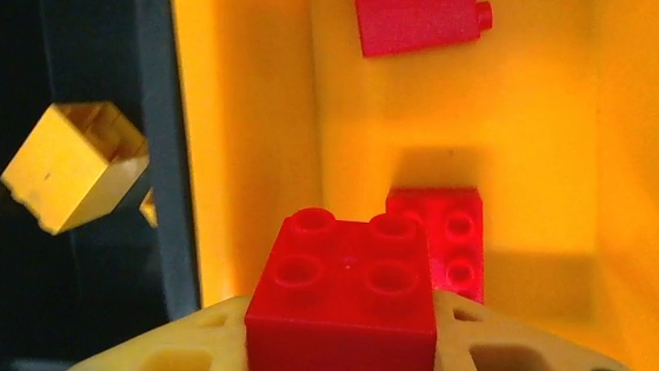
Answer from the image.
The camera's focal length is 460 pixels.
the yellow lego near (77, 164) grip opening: 5.1 centimeters.
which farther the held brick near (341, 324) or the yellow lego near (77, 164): The yellow lego.
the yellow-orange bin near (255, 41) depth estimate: 12.5 centimeters.
